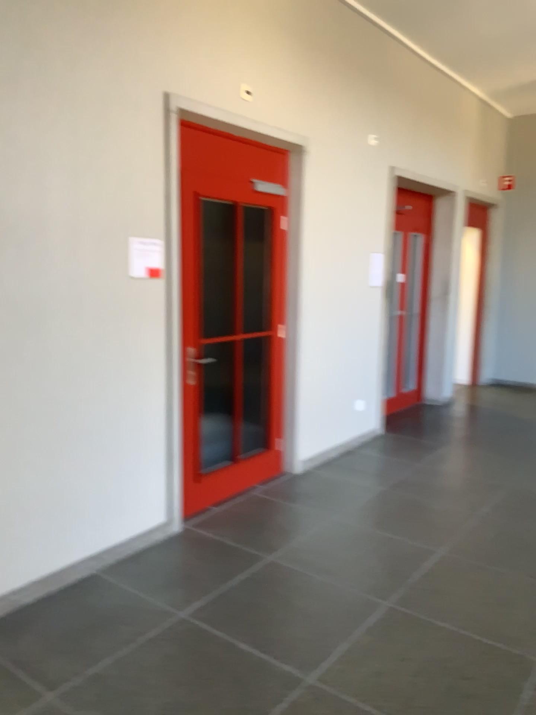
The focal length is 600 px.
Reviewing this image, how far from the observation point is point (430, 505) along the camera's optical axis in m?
4.00

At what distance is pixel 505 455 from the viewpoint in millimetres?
4977

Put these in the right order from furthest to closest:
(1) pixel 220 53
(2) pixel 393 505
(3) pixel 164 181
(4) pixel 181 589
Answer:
1. (2) pixel 393 505
2. (1) pixel 220 53
3. (3) pixel 164 181
4. (4) pixel 181 589

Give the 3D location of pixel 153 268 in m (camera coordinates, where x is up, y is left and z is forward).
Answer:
(0.44, 0.62, 3.27)

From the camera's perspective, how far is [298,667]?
93.9 inches

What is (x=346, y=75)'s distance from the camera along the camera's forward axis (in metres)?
4.69

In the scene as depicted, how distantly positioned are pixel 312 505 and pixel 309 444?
732 mm

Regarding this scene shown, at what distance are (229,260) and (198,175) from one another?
2.43 feet

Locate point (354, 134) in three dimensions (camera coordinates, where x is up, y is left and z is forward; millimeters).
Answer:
(1732, -705, 4836)

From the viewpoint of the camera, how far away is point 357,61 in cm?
482

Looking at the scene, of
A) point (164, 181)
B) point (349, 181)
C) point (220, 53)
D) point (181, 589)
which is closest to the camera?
point (181, 589)

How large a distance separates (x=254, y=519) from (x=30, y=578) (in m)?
1.38

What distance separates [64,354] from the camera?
2.87 meters

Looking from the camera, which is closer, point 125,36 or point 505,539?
point 125,36

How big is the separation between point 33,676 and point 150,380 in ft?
4.99

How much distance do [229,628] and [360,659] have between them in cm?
58

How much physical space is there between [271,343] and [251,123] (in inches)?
61.8

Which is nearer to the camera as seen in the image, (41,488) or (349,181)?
(41,488)

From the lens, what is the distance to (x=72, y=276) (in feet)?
9.39

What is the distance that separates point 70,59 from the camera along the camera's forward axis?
9.00 feet

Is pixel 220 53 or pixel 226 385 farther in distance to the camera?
pixel 226 385

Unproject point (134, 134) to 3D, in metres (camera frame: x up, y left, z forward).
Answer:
(1.10, 0.68, 3.07)

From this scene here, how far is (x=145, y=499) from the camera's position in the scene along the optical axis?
134 inches
